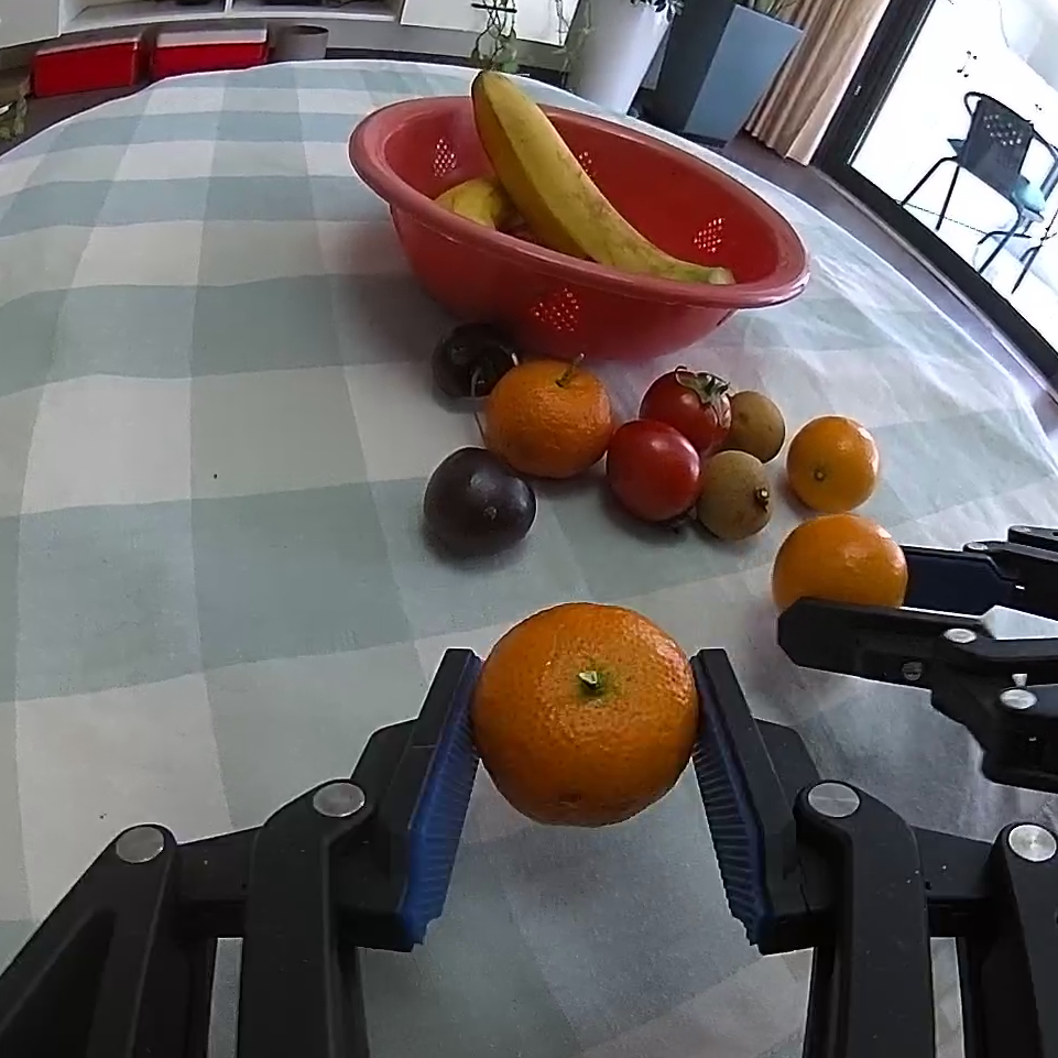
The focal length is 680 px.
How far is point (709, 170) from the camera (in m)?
0.325
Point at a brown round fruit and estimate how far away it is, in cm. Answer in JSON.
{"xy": [735, 484], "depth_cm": 22.0}
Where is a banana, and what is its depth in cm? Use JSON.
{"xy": [540, 172], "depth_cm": 27.9}
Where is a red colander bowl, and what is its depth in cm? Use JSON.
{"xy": [558, 306], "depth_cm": 22.7}
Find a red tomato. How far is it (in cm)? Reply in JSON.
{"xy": [650, 465], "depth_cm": 21.1}
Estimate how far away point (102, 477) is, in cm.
16.7
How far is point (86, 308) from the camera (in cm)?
20.6
